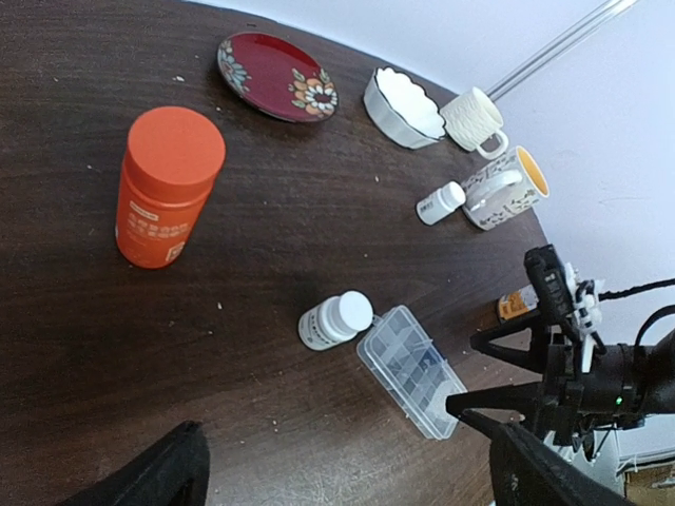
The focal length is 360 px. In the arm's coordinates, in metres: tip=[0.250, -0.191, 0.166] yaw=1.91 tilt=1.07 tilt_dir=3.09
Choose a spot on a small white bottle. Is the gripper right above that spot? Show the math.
Small white bottle: at (339, 318)
Going straight down, the gripper lands at: (213, 440)
Gap right in the image ≈ 0.061 m
Gap up in the image ≈ 0.087 m
Image right, in the arm's axes = (cos(yaw), sin(yaw)) = (cos(1.91), sin(1.91)) = (-0.333, 0.943)
Image up, in the arm's axes = (-sin(yaw), cos(yaw)) = (-0.943, -0.333)
Move = gap right × image right + gap up × image up = 0.061 × (-0.333, 0.943) + 0.087 × (-0.943, -0.333) = (-0.102, 0.029) m
Goal = tip + move = (0.250, -0.191) + (-0.102, 0.029) = (0.148, -0.162) m
Distance to move = √((-0.102)² + 0.029²) = 0.106 m
Lined up (within 0.02 m)? 0.106 ≥ 0.02, so no
